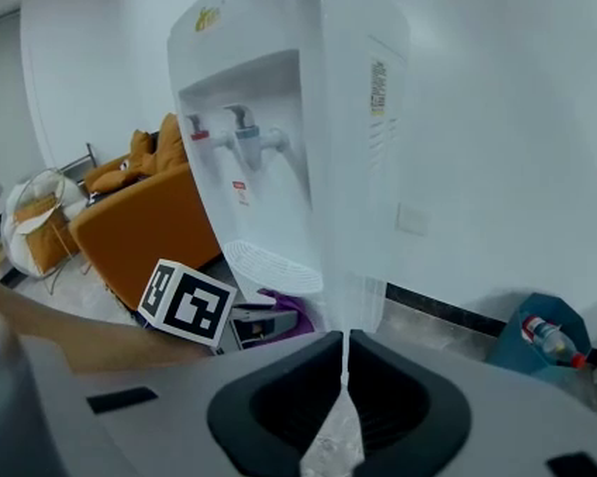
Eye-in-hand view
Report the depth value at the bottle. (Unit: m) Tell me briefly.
The bottle has a depth from the camera of 0.283 m.
